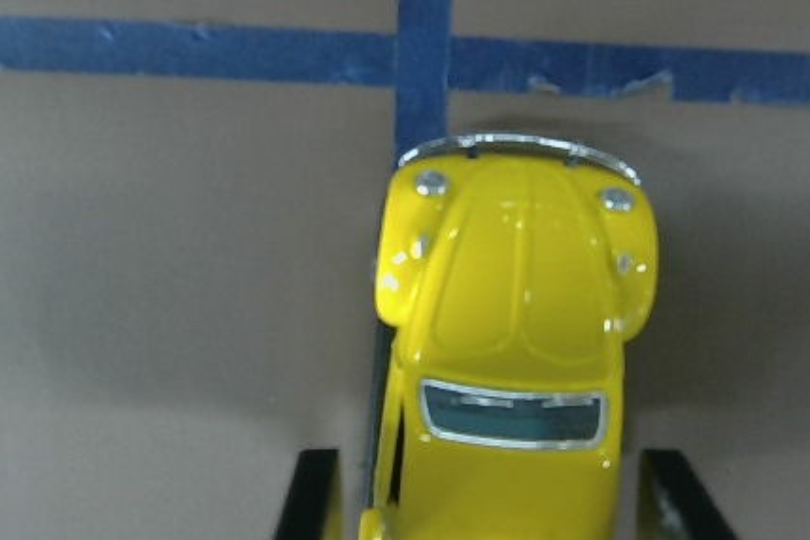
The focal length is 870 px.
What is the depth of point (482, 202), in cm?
13.9
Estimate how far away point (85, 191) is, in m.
0.167
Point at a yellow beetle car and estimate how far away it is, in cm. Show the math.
Location: (518, 252)
Edges: (386, 380), (621, 395)
Size in the image = √((621 - 386)² + (395 - 380)²) = 235 px
Actual size ≈ 3.8 cm
Distance = focal length × actual size / size in the image = 870 × 3.8 / 235 = 14.1 cm
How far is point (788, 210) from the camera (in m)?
0.168
